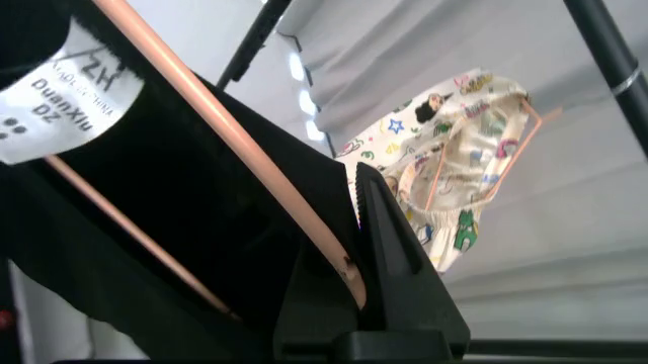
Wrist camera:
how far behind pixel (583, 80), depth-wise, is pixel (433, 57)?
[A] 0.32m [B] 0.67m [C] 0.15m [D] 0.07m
[A]
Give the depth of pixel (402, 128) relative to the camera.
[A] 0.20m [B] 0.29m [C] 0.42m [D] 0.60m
[D]
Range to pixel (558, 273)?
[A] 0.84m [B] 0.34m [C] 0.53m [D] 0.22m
[A]
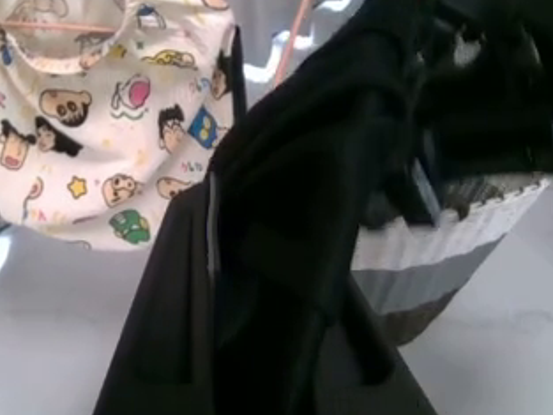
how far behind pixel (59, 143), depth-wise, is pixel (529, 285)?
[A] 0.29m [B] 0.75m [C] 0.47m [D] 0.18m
[B]
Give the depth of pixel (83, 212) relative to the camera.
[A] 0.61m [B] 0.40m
[A]
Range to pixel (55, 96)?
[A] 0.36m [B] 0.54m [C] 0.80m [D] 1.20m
[B]
